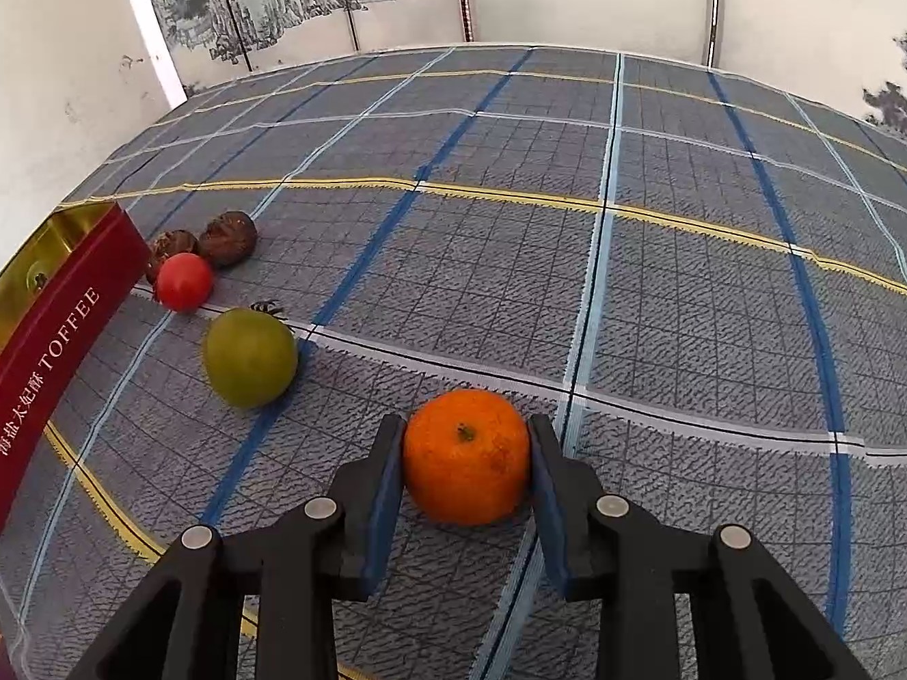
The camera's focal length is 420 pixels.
<question>If a push sent the dark brown fruit located at column 227, row 240 sliding away from the orange fruit located at column 467, row 443, which direction would it head from the camera's viewpoint, right or left?</question>
<answer>left</answer>
<question>Which way would a fan aimed from the dark brown fruit located at column 227, row 240 at the orange fruit located at column 467, row 443 push the air, left or right as seen by the camera?</question>
<answer>right</answer>
<question>First claim: the dark brown fruit located at column 227, row 240 is not nearer the camera than the green tomato located at column 250, row 354. Second claim: the green tomato located at column 250, row 354 is not nearer the camera than the dark brown fruit located at column 227, row 240. Which is mistaken, the second claim or the first claim?</question>
<answer>the second claim</answer>
<question>If the photo is cropped starting at the lower edge, would the orange fruit located at column 467, row 443 be removed before the dark brown fruit located at column 227, row 240?</question>
<answer>yes</answer>
